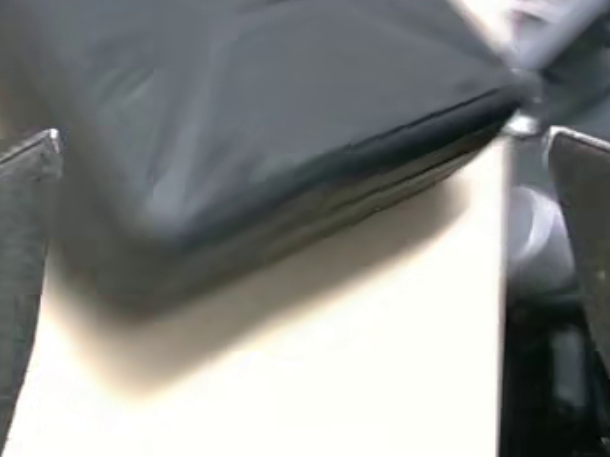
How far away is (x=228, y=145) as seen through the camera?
0.607ft

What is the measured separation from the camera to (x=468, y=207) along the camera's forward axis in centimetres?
28.5

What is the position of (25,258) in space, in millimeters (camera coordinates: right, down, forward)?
(-34, 4, 82)

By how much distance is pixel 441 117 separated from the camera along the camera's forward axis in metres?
0.24

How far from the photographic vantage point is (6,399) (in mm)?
75

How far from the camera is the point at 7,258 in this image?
77 millimetres

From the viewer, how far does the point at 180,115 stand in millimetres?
182

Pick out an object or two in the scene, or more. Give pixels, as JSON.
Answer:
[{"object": "case", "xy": [212, 32]}]

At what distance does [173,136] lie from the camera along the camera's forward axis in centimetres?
17.8

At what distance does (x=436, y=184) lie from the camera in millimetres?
281
